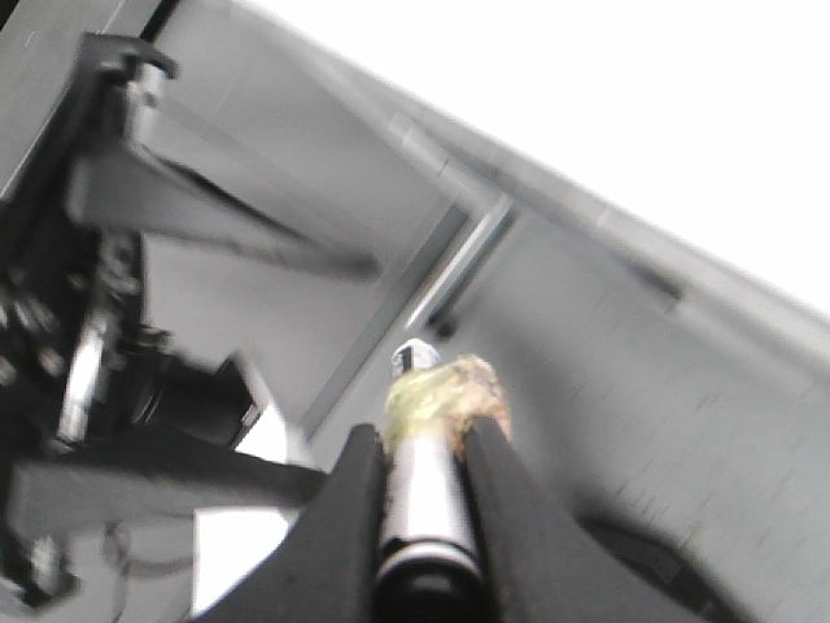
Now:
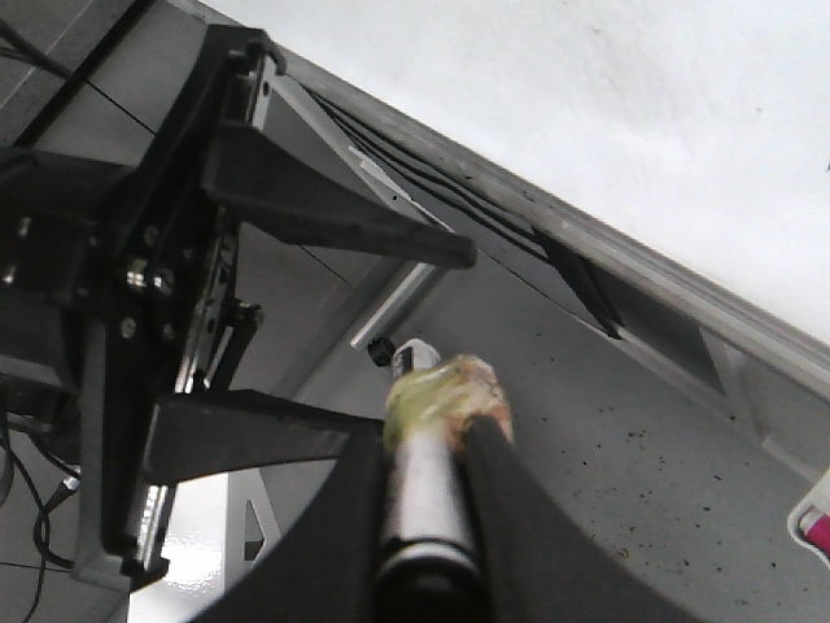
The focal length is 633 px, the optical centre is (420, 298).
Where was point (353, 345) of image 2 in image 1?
[408, 325]
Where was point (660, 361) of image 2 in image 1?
[728, 333]
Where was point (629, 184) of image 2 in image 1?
[668, 174]
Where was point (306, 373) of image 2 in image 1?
[368, 350]
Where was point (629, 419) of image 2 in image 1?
[701, 386]
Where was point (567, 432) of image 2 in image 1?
[635, 401]
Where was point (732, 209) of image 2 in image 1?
[785, 201]
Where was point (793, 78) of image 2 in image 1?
out of view
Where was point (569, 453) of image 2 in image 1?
[638, 422]
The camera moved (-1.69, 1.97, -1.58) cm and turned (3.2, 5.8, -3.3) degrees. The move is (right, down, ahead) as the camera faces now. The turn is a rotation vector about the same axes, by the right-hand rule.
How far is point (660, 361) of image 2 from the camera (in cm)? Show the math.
Same point in image 1: (728, 333)
Lens distortion: small
With the camera's turn undone = (728, 333) rotated by (-3.2, -5.8, 3.3) degrees = (650, 382)
Shift in y = 382 − 361 = 21 px
Pixels from centre = 382 − 298 = 84 px
Depth = (focal length × move down − pixels from centre × move ahead) ÷ shift = (633 × 1.97 − 84 × (-1.58)) ÷ 21 = (1247.01 − (-132.72)) ÷ 21 = 1379.73 ÷ 21 = 65.7 cm
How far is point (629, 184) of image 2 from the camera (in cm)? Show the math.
Same point in image 1: (668, 174)
Lens distortion: small
With the camera's turn undone = (668, 174) rotated by (-3.2, -5.8, 3.3) degrees = (600, 226)
Shift in y = 226 − 184 = 42 px
Pixels from centre = 226 − 298 = -72 px
Depth = (focal length × move down − pixels from centre × move ahead) ÷ shift = (633 × 1.97 − (-72) × (-1.58)) ÷ 42 = (1247.01 − 113.76) ÷ 42 = 1133.25 ÷ 42 = 27.0 cm
